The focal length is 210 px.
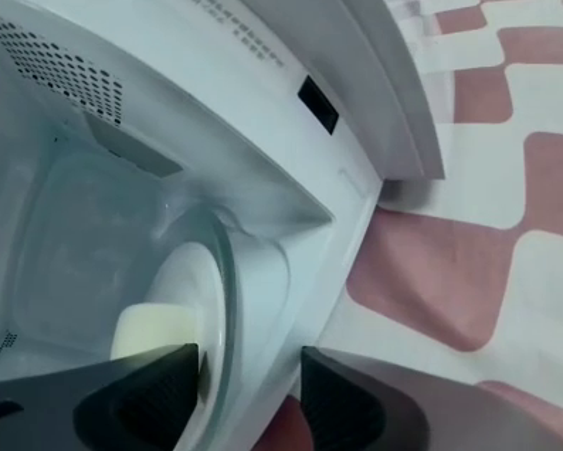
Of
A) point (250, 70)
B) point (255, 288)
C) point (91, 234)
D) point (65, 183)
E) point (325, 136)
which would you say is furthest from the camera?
point (91, 234)

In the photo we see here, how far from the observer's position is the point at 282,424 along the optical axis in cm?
10.4

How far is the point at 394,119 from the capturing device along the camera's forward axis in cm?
8.1

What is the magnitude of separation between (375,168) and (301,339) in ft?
0.316

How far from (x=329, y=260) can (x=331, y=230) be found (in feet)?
0.046

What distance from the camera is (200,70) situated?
0.049m

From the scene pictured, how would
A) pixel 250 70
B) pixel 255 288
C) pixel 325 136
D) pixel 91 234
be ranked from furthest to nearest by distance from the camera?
1. pixel 91 234
2. pixel 255 288
3. pixel 325 136
4. pixel 250 70

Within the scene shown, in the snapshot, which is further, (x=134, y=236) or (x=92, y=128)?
(x=134, y=236)

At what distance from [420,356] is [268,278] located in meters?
0.086

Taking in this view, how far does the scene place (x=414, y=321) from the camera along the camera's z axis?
96mm

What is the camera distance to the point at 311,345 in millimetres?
102

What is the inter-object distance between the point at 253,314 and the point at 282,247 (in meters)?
0.038

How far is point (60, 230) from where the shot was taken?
0.183 meters

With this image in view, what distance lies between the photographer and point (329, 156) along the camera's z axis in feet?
0.284

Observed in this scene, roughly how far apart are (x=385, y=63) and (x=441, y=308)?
0.107 metres

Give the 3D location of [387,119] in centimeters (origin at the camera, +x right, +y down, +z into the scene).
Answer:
(4.5, -4.4, 8.3)

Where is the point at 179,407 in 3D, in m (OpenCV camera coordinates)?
(-0.042, 0.077, 0.066)

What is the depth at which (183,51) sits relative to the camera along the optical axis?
1.76 inches

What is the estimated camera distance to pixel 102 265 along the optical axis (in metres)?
0.225

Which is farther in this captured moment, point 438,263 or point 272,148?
point 438,263

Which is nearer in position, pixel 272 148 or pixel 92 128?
pixel 272 148

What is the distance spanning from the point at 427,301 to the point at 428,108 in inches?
3.44

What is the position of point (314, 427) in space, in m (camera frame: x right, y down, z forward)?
(0.017, 0.087, 0.070)
